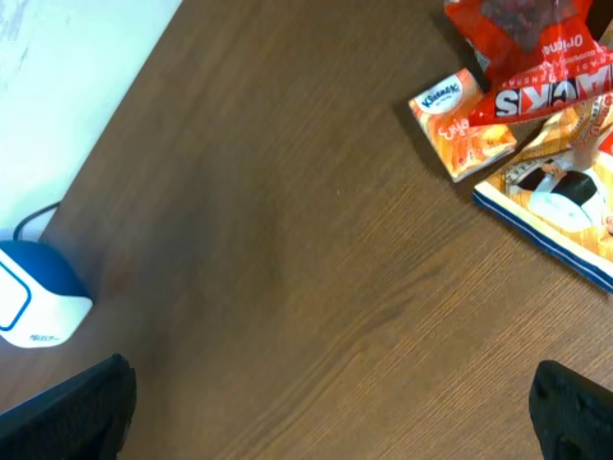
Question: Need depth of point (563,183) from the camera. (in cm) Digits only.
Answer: 26.4

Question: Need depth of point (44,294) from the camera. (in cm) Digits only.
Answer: 47.9

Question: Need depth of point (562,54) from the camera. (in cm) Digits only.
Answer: 24.7

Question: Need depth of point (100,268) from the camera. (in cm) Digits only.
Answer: 52.6

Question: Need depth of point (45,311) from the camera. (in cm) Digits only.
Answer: 48.6

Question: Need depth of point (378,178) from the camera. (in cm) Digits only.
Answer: 36.8

